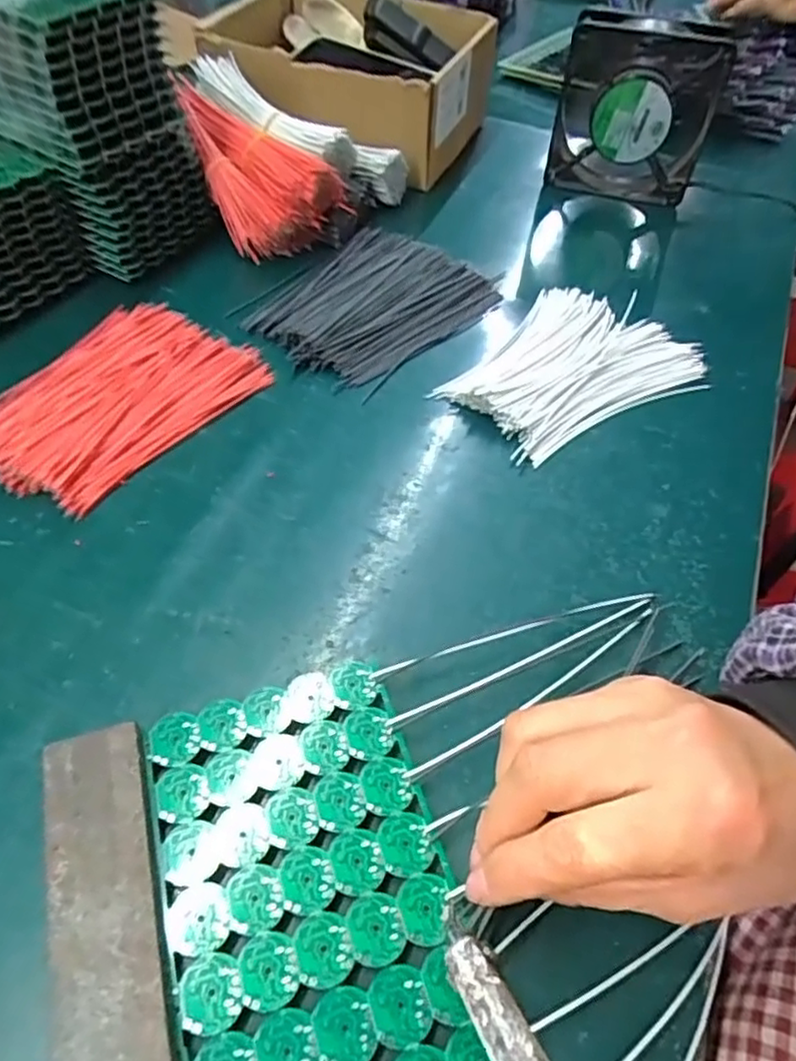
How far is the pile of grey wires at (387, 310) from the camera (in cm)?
46.2
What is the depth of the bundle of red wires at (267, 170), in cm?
50.1
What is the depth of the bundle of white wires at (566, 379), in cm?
41.6
